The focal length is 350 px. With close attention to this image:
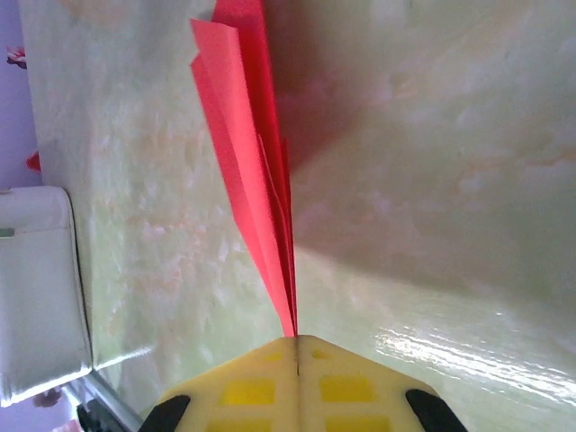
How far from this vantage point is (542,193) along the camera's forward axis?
95 mm

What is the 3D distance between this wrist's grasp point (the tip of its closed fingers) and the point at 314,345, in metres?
0.011

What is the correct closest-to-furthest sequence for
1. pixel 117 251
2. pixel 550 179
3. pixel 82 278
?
1. pixel 550 179
2. pixel 117 251
3. pixel 82 278

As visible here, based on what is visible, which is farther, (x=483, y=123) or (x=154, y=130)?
(x=154, y=130)

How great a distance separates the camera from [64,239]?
425mm

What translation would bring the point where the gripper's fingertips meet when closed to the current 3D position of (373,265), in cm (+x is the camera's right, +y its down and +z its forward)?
(3.0, -1.8, 4.3)

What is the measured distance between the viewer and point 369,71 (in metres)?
0.127

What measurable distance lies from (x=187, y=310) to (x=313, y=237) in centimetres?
13.7

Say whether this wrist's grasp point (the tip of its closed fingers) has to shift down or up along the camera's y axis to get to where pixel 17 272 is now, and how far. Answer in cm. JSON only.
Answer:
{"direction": "down", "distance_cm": 2.6}

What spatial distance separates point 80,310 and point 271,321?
367 mm

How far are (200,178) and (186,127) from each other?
0.113ft

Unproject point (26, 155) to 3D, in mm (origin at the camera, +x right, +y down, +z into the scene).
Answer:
(-445, -104, 585)

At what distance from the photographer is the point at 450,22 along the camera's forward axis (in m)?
0.106

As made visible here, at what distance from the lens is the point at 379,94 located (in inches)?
4.93

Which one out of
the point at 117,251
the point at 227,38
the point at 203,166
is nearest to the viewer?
the point at 227,38

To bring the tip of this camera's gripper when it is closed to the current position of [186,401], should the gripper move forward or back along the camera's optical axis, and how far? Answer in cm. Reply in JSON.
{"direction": "back", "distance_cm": 3.1}

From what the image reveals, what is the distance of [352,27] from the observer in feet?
0.426

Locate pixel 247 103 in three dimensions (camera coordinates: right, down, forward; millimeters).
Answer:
(-14, -36, 111)

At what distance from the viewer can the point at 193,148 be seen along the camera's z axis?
0.713ft

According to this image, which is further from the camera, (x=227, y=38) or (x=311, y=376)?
(x=227, y=38)

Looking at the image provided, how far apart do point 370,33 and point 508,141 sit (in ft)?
0.202

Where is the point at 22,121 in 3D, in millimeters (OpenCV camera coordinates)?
(-449, -160, 579)

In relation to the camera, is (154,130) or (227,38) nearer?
(227,38)

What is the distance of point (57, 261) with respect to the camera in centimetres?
41.9

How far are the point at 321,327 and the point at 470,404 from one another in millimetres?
64

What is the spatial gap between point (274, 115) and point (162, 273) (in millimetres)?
203

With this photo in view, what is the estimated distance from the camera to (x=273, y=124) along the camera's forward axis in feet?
0.346
